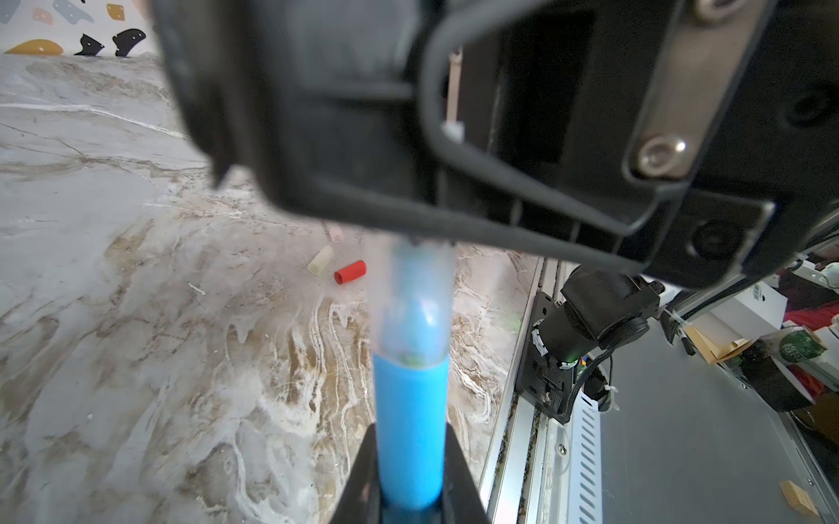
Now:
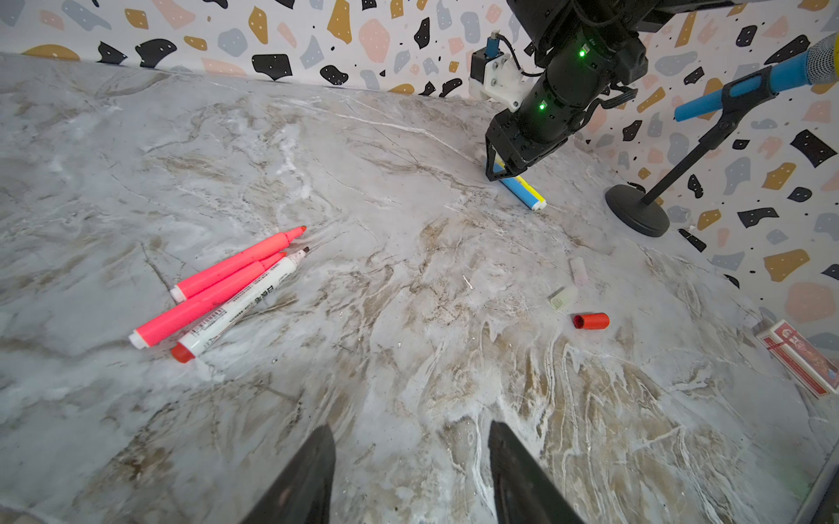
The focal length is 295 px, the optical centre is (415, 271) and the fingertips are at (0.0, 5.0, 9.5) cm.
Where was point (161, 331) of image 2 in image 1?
out of view
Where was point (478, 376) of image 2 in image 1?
[229, 391]
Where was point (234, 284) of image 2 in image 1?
out of view
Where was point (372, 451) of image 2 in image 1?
out of view
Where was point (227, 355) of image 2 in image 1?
out of view
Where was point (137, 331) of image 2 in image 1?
out of view
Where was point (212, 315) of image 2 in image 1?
out of view
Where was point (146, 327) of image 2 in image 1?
out of view
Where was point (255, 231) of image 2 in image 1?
out of view
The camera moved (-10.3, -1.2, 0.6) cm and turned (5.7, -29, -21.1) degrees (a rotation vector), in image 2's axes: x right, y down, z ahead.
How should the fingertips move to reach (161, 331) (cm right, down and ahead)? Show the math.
In image 1: out of view, so can't triangulate
Estimated depth ~ 20.8 cm
Right of the camera ~ -17.9 cm
Down from the camera ~ 3.9 cm
From the fingertips = (right, down, depth) - fingertips = (-17.9, 3.9, 20.8) - (0.0, 5.0, 9.5) = (-17.9, -1.1, 11.3) cm
Between the fingers? no
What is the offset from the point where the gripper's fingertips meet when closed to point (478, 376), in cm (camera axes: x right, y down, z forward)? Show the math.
In image 1: (229, 391)
Lens distortion: small
Without the rotation = (229, 391) rotated by (-5.7, 29, 21.1) degrees = (364, 361)
Disparity in x = 364 - 478 = -114 px
Pixels from centre = 364 - 415 = -51 px
Depth = (focal length * move right - pixels from centre * move ahead) / disparity = (295 * (-10.3) - (-51) * 0.6) / (-114) = (-3038.5 - (-30.6)) / (-114) = -3007.9 / (-114) = 26.4 cm
Right of the camera ~ 5.7 cm
Down from the camera ~ 8.8 cm
From the fingertips = (right, down, depth) - fingertips = (5.7, 8.8, 26.4) - (0.0, 5.0, 9.5) = (5.7, 3.8, 16.9) cm
Between the fingers? no
